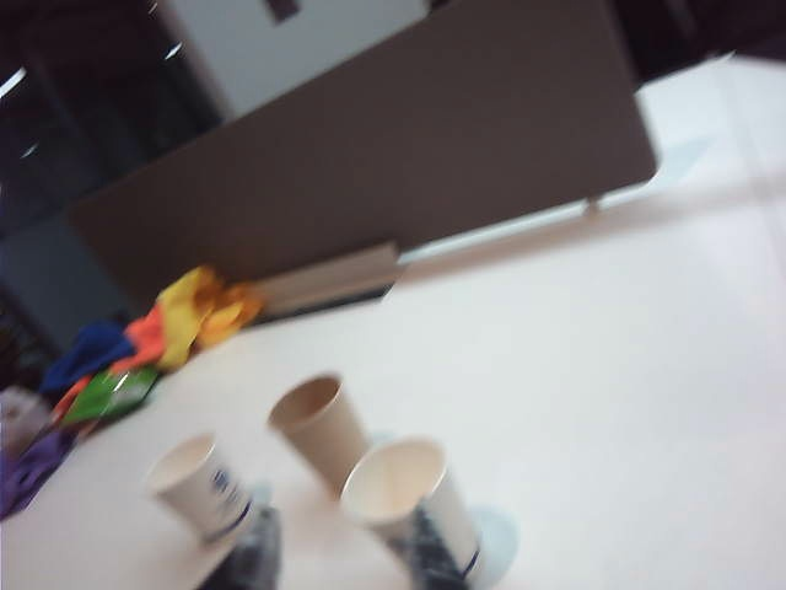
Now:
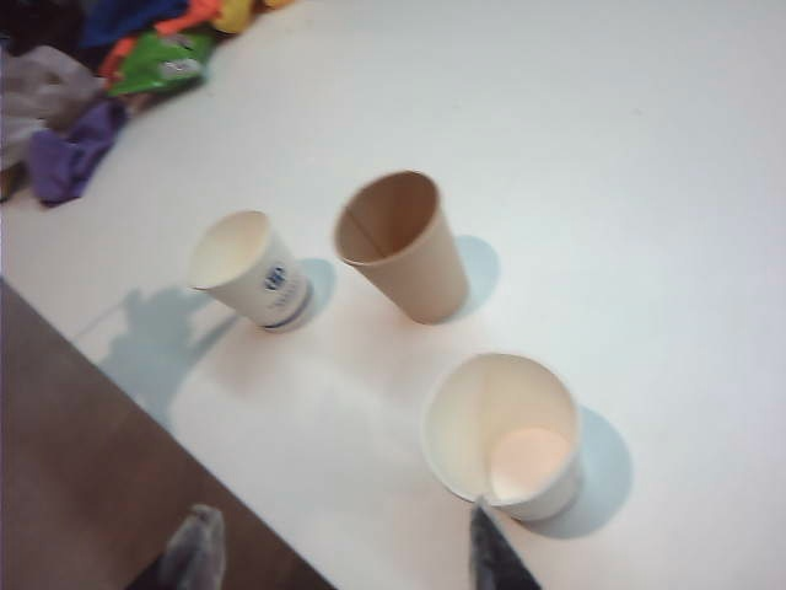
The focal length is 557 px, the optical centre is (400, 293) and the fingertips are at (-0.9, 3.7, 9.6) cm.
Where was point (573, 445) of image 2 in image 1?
[447, 465]
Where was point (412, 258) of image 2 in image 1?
[326, 417]
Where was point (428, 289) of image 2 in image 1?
[340, 454]
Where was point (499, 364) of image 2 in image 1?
[395, 454]
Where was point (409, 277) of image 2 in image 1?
[325, 438]
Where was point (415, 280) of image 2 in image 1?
[330, 443]
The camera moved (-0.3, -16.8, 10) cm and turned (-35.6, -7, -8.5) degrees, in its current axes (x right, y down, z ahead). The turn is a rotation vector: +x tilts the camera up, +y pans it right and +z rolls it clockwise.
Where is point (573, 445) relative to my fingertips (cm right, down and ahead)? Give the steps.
Match in image 1: (447, 465)
Lens distortion: small
With the camera's turn undone = (447, 465) rotated by (35.6, 7, 8.5) degrees = (519, 119)
Parallax in y = 119 - 445 = -326 px
Pixels from centre = 119 - 293 = -174 px
Depth = (focal length * move down - pixels from centre * move ahead) / parallax = (557 * (-16.8) - (-174) * 10) / (-326) = (-9357.6 - (-1740)) / (-326) = -7617.6 / (-326) = 23.4 cm
Right of the camera = (x - centre x) * depth / focal length = (573 - 400) * 23.4 / 557 = 7.3 cm
Down from the camera = (y - centre y) * depth / focal length = (445 - 293) * 23.4 / 557 = 6.4 cm
From the fingertips = (right, down, depth) - fingertips = (7.3, 6.4, 23.4) - (-0.9, 3.7, 9.6) = (8.2, 2.7, 13.8) cm
Between the fingers? no
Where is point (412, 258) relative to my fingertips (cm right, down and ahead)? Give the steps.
Match in image 1: (326, 417)
Lens distortion: small
With the camera's turn undone = (326, 417) rotated by (35.6, 7, 8.5) degrees = (403, 49)
Parallax in y = 49 - 258 = -209 px
Pixels from centre = 49 - 293 = -244 px
Depth = (focal length * move down - pixels from centre * move ahead) / parallax = (557 * (-16.8) - (-244) * 10) / (-209) = (-9357.6 - (-2440)) / (-209) = -6917.6 / (-209) = 33.1 cm
Right of the camera = (x - centre x) * depth / focal length = (412 - 400) * 33.1 / 557 = 0.7 cm
Down from the camera = (y - centre y) * depth / focal length = (258 - 293) * 33.1 / 557 = -2.1 cm
From the fingertips = (right, down, depth) - fingertips = (0.7, -2.1, 33.1) - (-0.9, 3.7, 9.6) = (1.6, -5.8, 23.5) cm
Between the fingers? no
